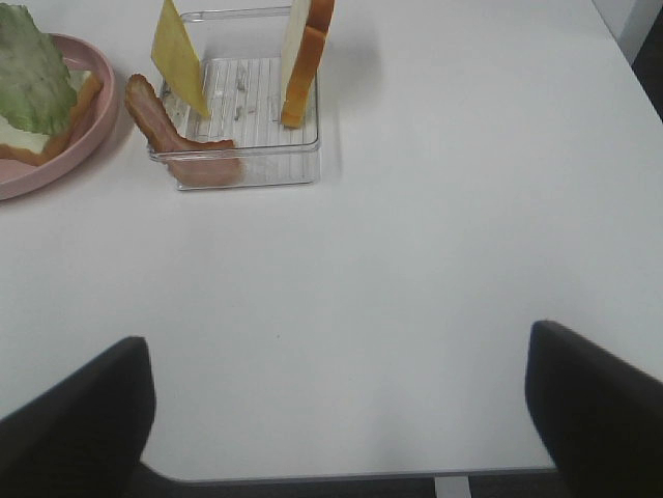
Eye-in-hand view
[request] Determine the lateral and vertical displacement of the end effector required to align it with the sandwich at 47,95 in the tool frame.
[reply] Adjust 9.5 inches left and 0.7 inches up.
[request] If the end effector wanted to touch the bacon strip at 143,104, how should it shift along each of its own axes?
[reply] About 5.3 inches left, 0.8 inches up and 11.7 inches forward.
[request] Align with the pink plate at 19,178: left or right?
[reply] It's left for the pink plate at 19,178.
[request] If the gripper moves 20 inches in the direction it points, is it still short of the sandwich at 47,95, or not? Reply YES or NO.
[reply] NO.
